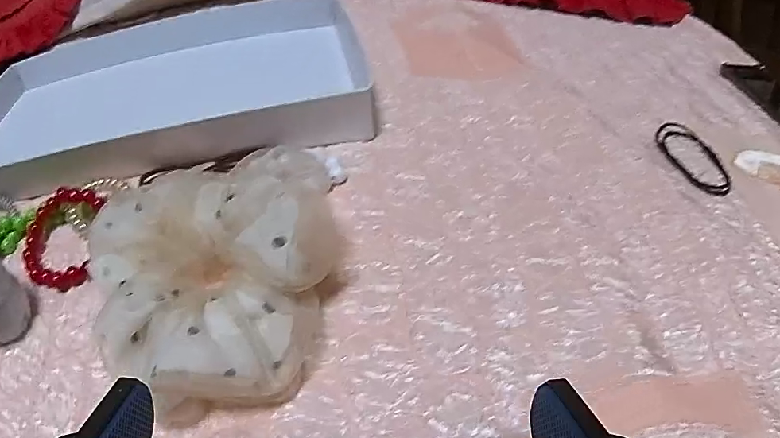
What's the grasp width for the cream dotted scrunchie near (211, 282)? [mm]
It measures about 97 mm.
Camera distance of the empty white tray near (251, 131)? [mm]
Estimated at 269 mm.
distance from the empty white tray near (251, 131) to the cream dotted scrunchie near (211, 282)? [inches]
That's roughly 4.7 in.
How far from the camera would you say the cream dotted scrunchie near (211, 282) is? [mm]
181 mm.
